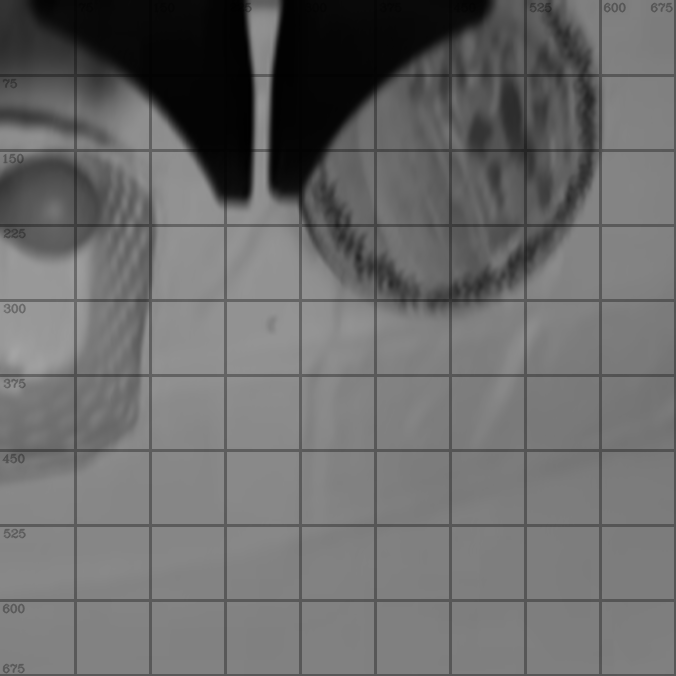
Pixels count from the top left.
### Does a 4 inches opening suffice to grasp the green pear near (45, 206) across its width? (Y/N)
Y.

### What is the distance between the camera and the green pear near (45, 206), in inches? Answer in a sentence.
The depth at the green pear near (45, 206) is 15.7 inches.

